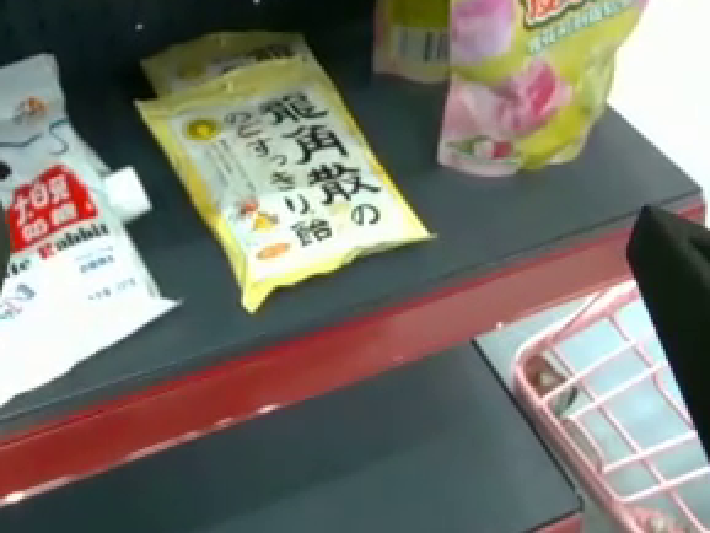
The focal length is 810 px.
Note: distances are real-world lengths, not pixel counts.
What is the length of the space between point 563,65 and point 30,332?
0.373m

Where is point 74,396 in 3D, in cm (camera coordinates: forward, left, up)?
(43.2, 15.6, -7.3)

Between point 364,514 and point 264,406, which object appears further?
point 364,514

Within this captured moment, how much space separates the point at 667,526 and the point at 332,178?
566mm

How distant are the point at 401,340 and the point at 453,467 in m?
0.390

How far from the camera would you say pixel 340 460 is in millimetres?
854

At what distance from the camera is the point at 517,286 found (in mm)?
546

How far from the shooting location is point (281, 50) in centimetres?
63.4

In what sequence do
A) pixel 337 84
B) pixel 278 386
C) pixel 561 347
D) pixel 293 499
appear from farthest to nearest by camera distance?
pixel 561 347 → pixel 293 499 → pixel 337 84 → pixel 278 386

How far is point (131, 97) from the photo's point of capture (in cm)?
60.1

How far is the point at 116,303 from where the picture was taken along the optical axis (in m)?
0.456

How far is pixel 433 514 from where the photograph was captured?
2.730 ft

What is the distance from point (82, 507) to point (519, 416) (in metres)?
0.477

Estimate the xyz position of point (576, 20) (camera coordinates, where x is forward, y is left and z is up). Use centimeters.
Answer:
(53.1, -13.7, 15.5)

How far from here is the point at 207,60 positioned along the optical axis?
61.8cm

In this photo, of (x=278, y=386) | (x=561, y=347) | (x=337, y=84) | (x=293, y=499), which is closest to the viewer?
(x=278, y=386)

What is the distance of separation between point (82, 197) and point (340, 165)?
6.72 inches

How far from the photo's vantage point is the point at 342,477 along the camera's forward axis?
2.763 feet

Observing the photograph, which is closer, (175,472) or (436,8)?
(436,8)

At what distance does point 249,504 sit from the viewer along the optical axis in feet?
2.659

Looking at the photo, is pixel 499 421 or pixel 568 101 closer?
pixel 568 101

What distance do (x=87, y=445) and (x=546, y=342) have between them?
0.664 meters

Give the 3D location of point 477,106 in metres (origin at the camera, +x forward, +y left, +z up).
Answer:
(0.550, -0.079, 0.106)
